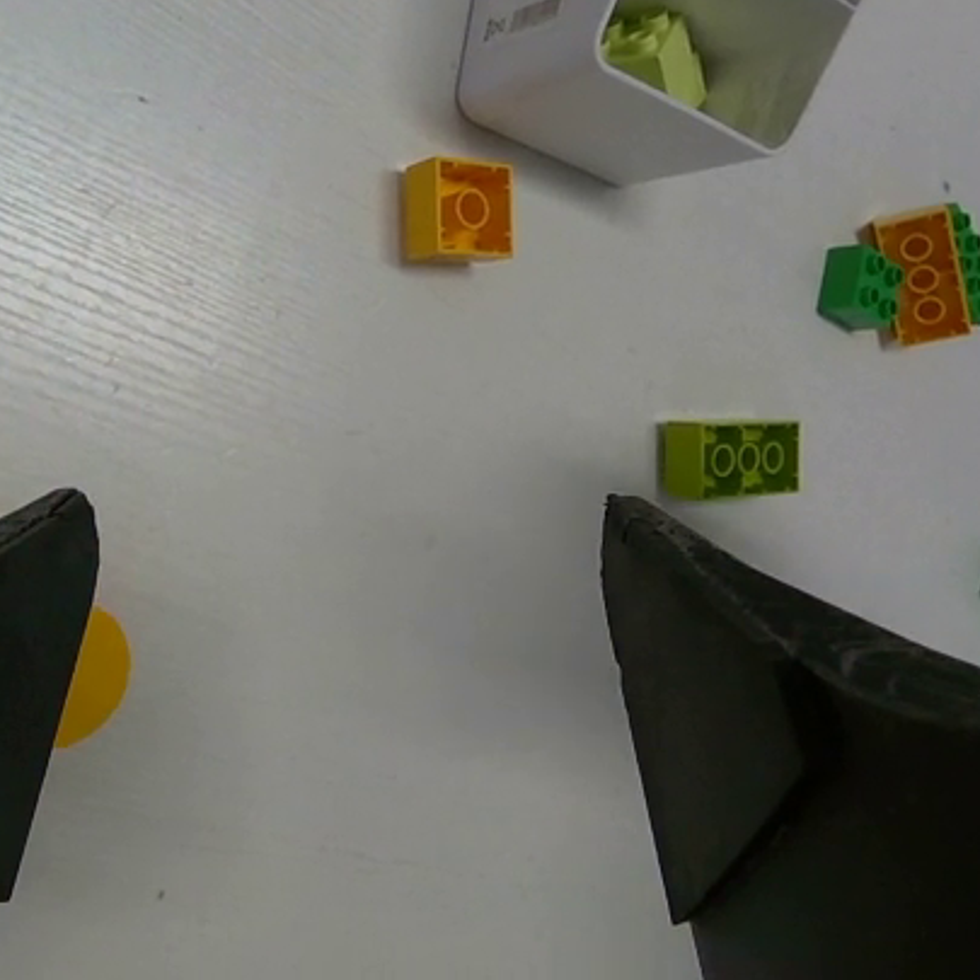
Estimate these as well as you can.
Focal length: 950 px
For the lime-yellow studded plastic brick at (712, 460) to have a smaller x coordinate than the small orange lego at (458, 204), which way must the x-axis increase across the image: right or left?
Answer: left
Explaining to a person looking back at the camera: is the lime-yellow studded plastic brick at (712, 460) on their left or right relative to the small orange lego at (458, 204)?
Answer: left
